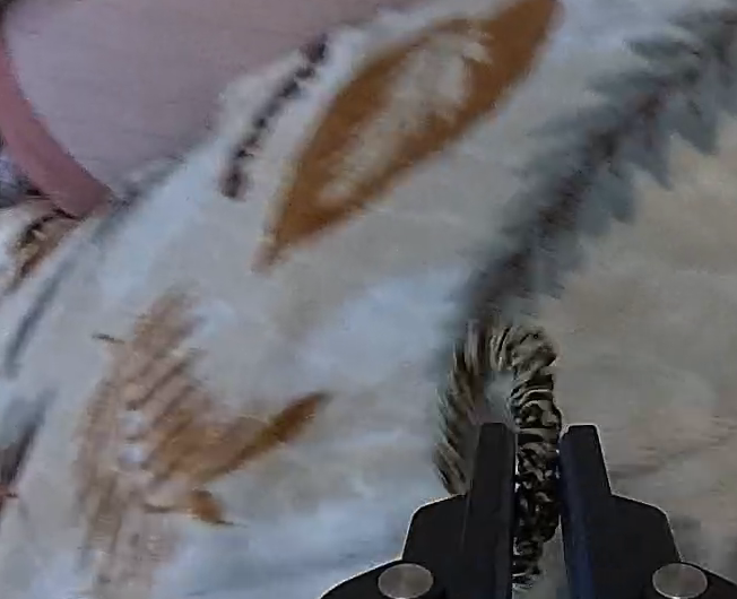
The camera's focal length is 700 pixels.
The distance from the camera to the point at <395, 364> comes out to 213 millimetres.
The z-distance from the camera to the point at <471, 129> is 256 millimetres.
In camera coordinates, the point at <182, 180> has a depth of 418 millimetres.
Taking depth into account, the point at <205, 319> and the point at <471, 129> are 138 millimetres apart.
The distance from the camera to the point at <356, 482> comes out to 197 millimetres.
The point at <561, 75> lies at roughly 241 millimetres from the camera.
